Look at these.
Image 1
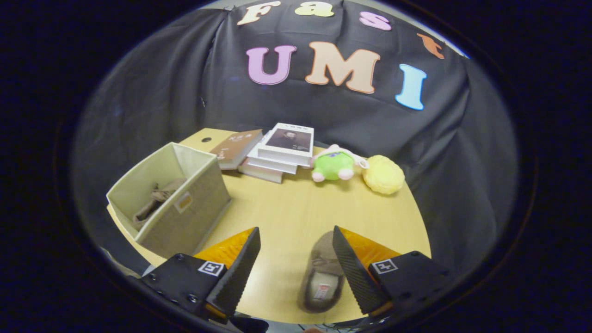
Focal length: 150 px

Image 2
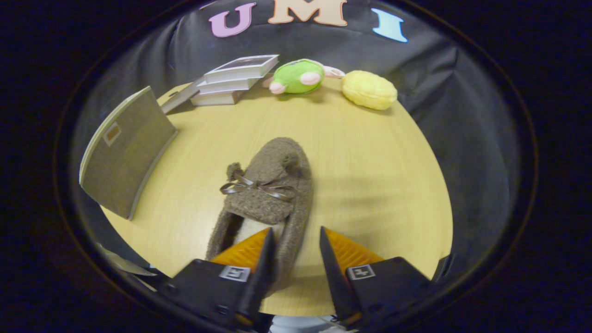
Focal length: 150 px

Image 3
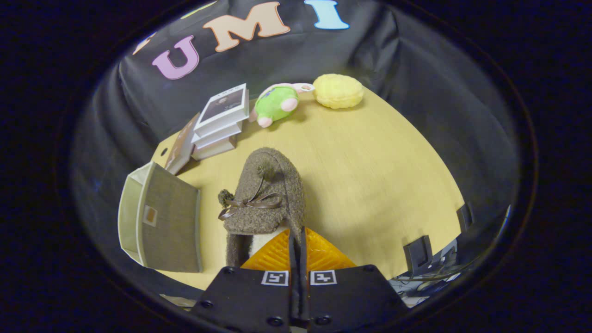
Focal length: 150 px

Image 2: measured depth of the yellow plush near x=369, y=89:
307mm
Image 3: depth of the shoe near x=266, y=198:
148mm
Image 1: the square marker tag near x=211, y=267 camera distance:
59mm
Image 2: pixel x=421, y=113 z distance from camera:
541mm
